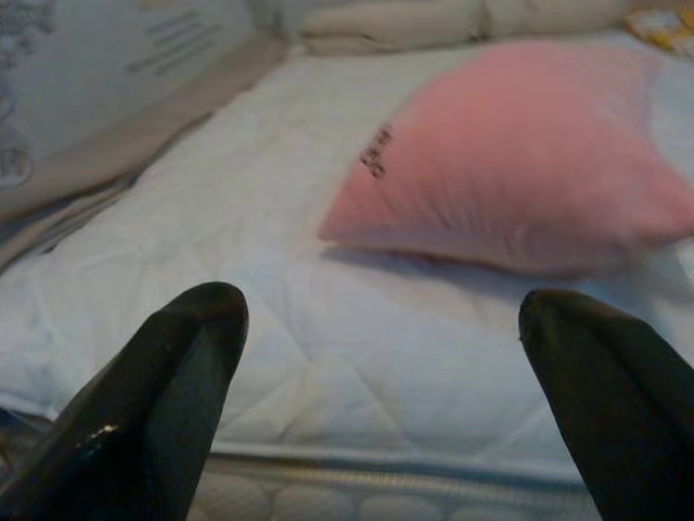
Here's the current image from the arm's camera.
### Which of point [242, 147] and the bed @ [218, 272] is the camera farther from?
point [242, 147]

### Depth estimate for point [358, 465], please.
32.5 cm

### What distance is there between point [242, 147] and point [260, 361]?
43.9 cm

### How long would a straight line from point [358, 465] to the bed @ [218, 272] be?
20.3 cm

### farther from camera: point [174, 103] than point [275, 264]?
yes

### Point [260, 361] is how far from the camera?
33.8 cm

